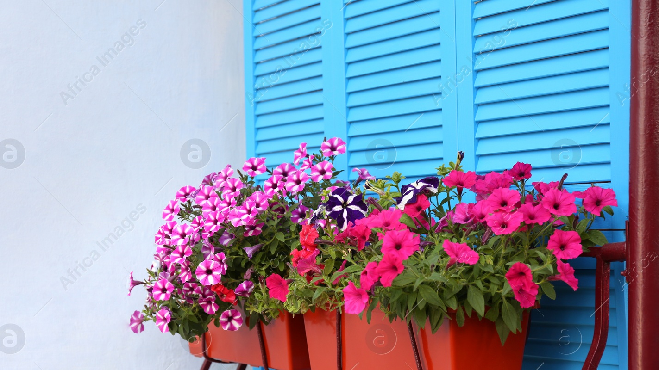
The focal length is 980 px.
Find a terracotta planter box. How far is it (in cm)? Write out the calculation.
Pixel: (437, 351)
Endpoints: (309, 342), (522, 364)
Size in pixels = √((522 - 309)² + (364 - 342)²) = 214 px
Real size ≈ 48.0 cm
Distance = focal length · real size / size in pixels = 980 · 48.0 / 214 = 219.8 cm
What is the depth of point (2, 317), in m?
2.890
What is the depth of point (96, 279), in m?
3.076
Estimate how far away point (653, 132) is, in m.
2.080
